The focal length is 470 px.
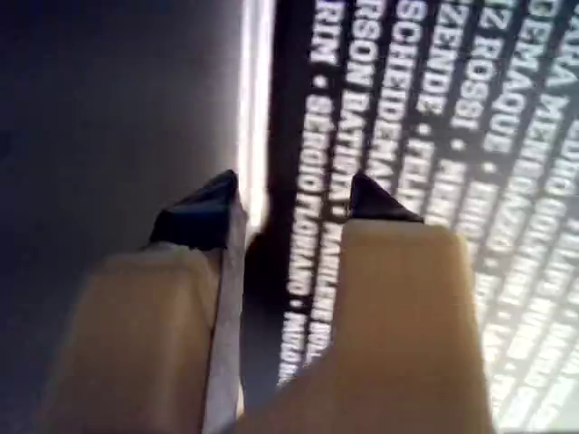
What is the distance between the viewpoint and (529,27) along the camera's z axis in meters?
0.478
